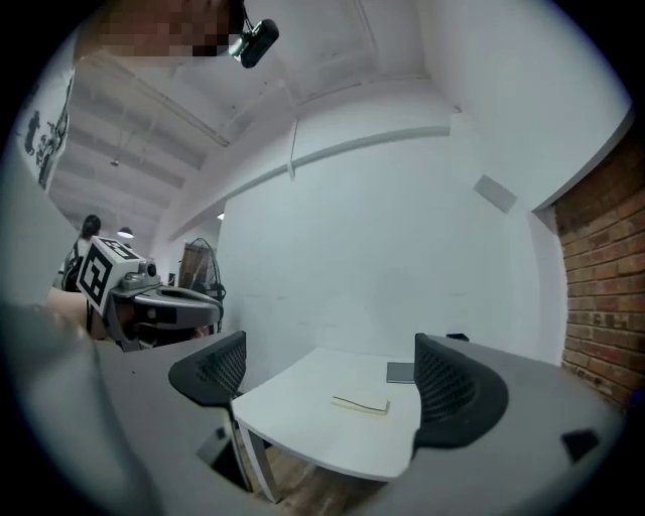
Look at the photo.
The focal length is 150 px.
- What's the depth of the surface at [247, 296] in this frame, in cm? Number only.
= 122.9
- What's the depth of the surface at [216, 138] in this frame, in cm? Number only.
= 193.5
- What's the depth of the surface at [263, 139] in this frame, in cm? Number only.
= 159.6
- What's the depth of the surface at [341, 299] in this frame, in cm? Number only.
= 87.1
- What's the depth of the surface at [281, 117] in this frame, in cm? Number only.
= 156.3
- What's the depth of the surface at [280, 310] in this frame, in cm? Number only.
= 104.5
